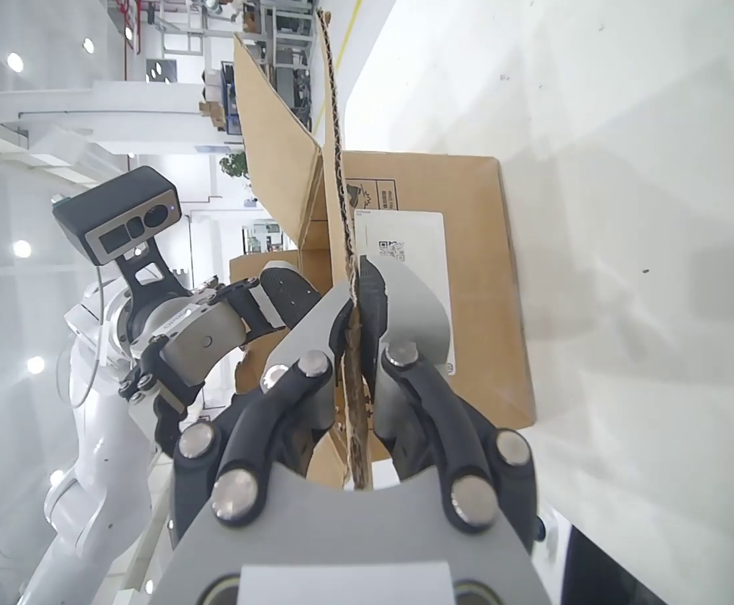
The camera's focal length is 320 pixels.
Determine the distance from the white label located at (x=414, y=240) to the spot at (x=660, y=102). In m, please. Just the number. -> 0.158
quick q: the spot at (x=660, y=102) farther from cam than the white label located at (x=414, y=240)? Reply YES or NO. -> NO
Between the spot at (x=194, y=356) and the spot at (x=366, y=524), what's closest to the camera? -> spot at (x=366, y=524)
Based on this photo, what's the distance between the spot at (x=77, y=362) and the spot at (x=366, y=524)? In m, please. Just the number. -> 0.389
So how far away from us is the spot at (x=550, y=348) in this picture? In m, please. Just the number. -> 0.228
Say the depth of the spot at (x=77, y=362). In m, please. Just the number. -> 0.308
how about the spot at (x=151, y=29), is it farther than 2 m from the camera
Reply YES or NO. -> YES
